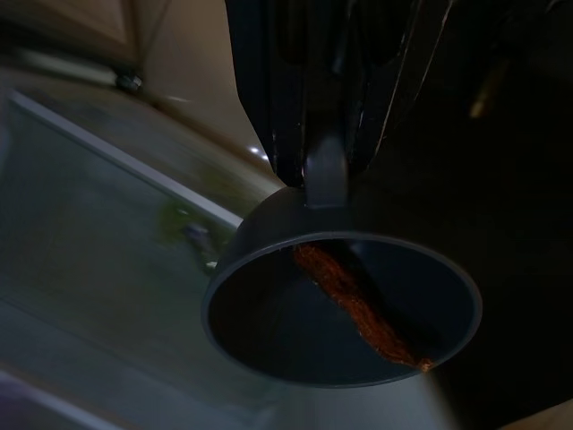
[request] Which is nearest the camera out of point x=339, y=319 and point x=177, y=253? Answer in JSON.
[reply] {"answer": "point x=339, y=319"}
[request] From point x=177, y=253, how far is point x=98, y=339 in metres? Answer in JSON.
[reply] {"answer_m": 0.163}
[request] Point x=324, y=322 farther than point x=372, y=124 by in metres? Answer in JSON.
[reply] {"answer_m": 0.089}
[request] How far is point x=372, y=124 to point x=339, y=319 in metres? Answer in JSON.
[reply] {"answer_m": 0.110}
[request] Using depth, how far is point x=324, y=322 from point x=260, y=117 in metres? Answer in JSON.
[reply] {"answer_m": 0.114}
